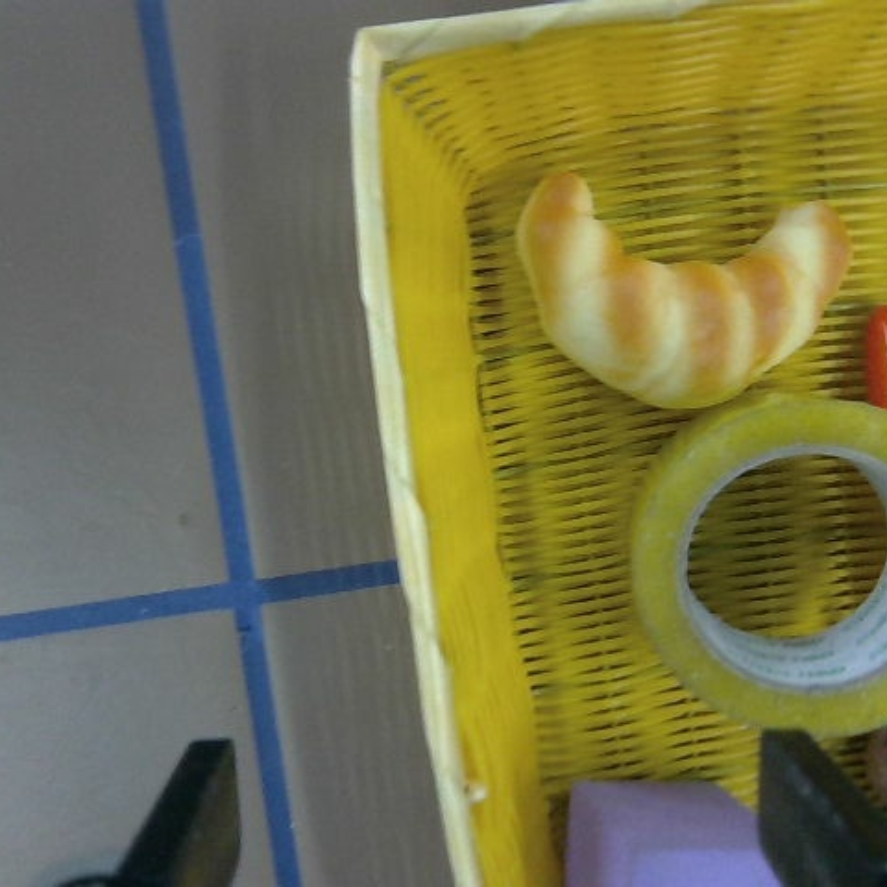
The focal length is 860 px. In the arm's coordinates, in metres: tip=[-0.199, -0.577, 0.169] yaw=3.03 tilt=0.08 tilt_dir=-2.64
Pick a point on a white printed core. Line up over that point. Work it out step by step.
White printed core: pixel (838, 656)
Going straight down, the gripper lands at: (445, 606)
Error right in the picture ≈ 0.137 m
Error up in the picture ≈ -0.027 m
Picture right, in the arm's axes = (cos(yaw), sin(yaw)) = (cos(3.03), sin(3.03)) = (-0.994, 0.111)
Picture up, in the arm's axes = (-sin(yaw), cos(yaw)) = (-0.111, -0.994)
Move = error right · picture right + error up · picture up = 0.137 · (-0.994, 0.111) + (-0.027) · (-0.111, -0.994) = (-0.133, 0.042) m
New position = tip + move = (-0.199, -0.577) + (-0.133, 0.042) = (-0.332, -0.535) m
Distance to move = √((-0.133)² + 0.042²) = 0.139 m
Lined up already (within 0.02 m)? 0.139 ≥ 0.02, so no
